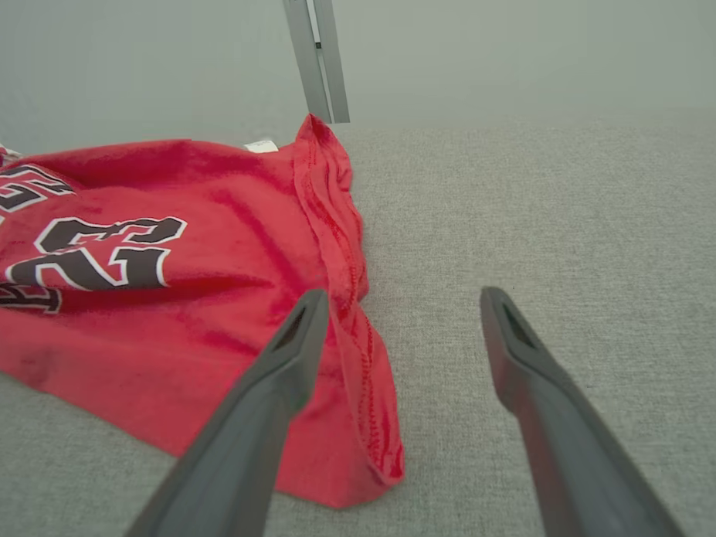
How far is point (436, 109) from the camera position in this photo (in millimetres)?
687

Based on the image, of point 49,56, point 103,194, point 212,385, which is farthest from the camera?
point 49,56

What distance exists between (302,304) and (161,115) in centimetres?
84.4

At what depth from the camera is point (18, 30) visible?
719 millimetres

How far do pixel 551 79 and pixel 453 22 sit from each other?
7.55 inches

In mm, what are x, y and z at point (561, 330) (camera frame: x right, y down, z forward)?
(97, 30, 176)

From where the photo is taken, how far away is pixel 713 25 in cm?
52.7

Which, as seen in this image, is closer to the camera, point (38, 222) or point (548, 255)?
point (548, 255)

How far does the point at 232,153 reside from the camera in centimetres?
29.2

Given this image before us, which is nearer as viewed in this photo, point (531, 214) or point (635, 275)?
point (635, 275)

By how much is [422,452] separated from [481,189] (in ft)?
0.618

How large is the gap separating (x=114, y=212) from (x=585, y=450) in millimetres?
301

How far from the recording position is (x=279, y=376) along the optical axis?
7.9 centimetres

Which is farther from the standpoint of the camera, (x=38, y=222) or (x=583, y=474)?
(x=38, y=222)

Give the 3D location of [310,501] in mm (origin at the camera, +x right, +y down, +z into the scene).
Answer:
(-18, 89, 147)

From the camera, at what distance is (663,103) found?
60.7cm

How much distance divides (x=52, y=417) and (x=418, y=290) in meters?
0.191

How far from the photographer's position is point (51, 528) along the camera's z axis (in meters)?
0.159

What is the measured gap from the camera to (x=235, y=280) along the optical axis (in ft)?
0.698

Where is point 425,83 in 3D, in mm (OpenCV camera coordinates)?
(120, -327, 664)

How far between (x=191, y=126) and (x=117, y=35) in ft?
0.610

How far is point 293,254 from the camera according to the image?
210 millimetres

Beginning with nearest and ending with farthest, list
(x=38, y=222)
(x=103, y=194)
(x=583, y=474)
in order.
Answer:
(x=583, y=474) < (x=38, y=222) < (x=103, y=194)
